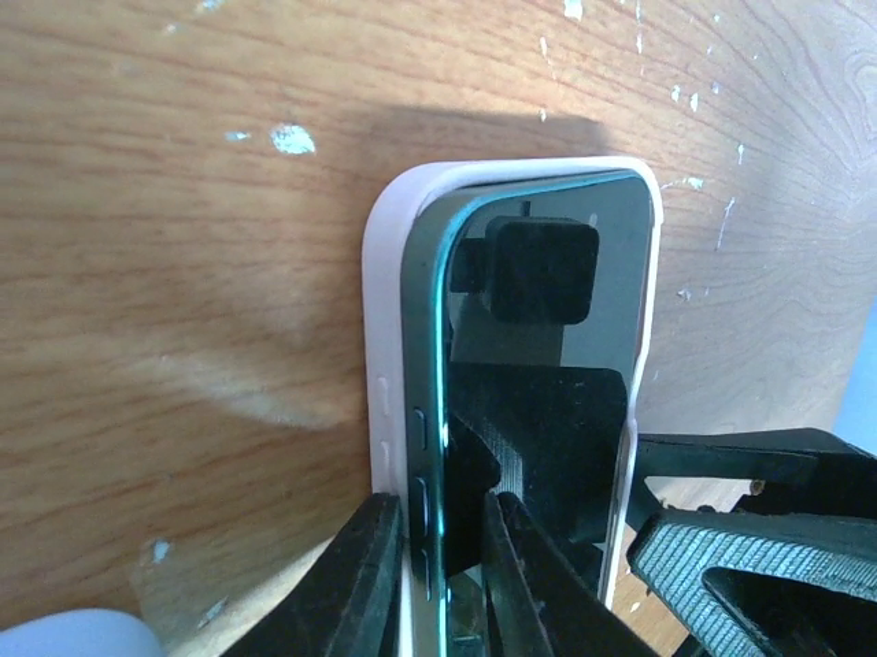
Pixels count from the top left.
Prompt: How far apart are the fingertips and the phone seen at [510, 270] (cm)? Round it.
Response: Roughly 5 cm.

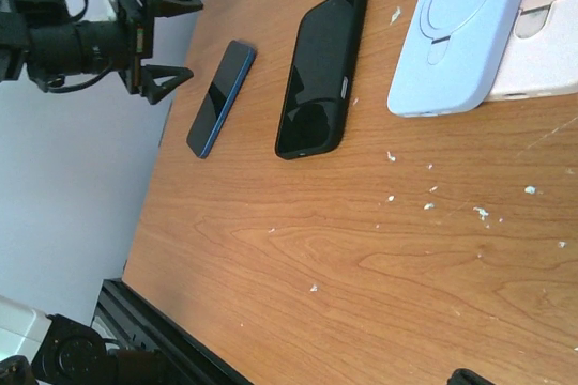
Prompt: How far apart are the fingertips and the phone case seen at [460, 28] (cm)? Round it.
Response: Roughly 26 cm.

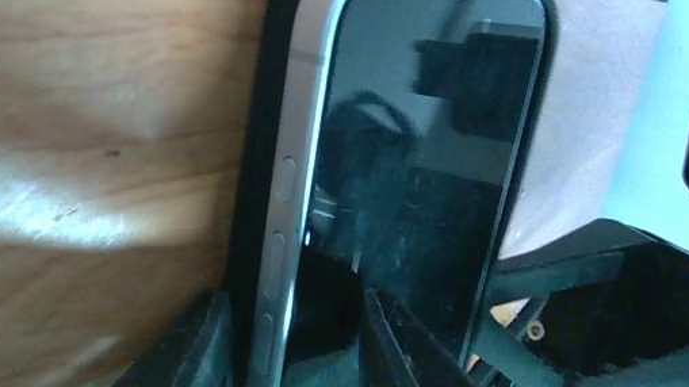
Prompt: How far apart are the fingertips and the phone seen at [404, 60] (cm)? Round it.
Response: Roughly 5 cm.

